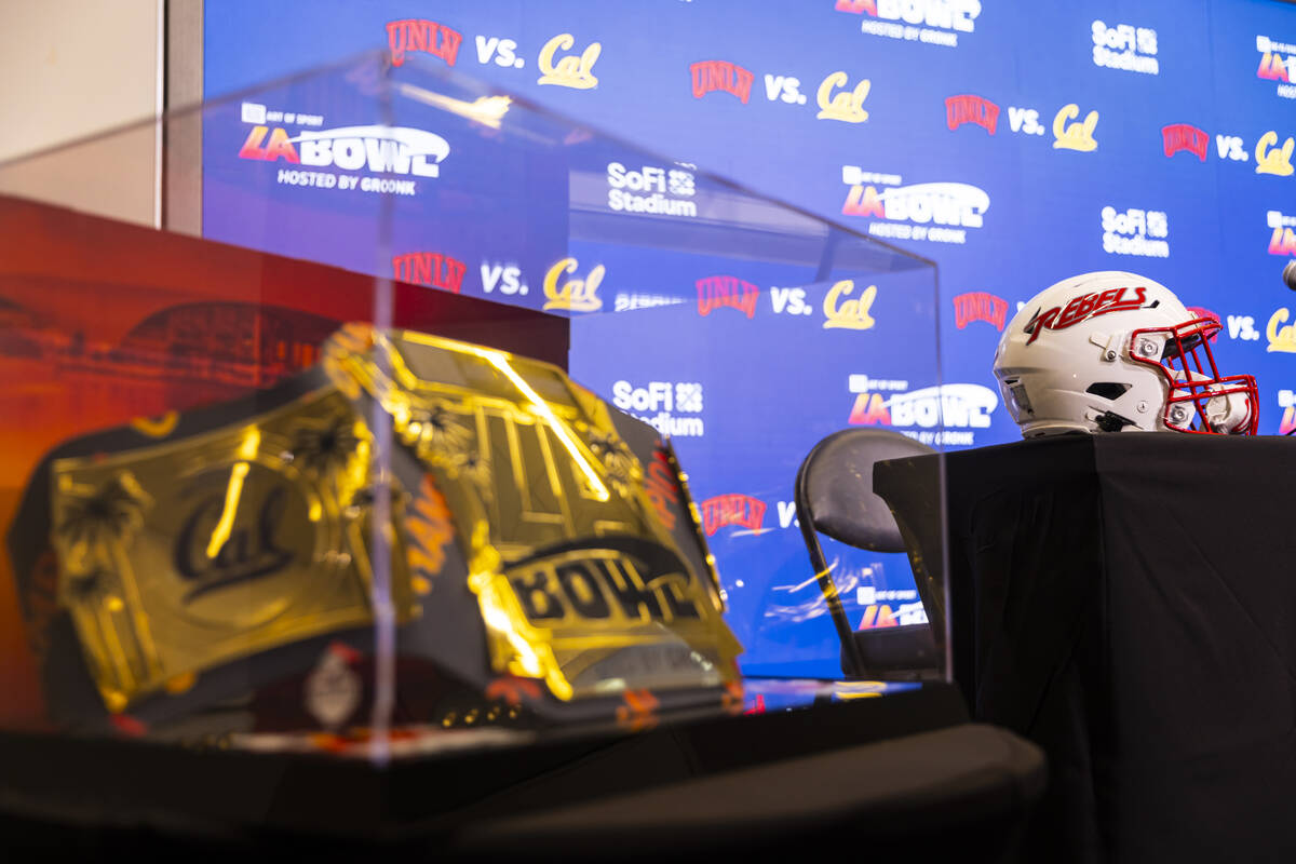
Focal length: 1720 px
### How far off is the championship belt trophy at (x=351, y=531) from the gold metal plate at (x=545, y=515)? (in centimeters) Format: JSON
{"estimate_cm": 16.4}

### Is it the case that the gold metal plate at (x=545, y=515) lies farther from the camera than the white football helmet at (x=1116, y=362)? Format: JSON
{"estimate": false}

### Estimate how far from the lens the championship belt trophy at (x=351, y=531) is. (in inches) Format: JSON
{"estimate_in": 41.0}

